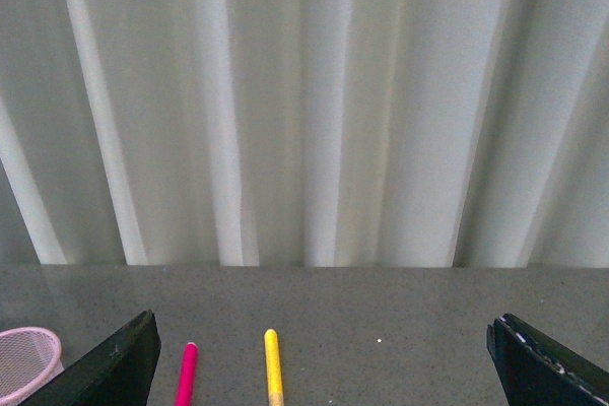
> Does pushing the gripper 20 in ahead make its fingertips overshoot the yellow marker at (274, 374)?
yes
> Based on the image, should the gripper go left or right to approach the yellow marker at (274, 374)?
left
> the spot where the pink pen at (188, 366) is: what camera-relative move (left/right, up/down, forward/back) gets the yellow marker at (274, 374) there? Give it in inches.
left 3.8; up 0.2; forward 0.4
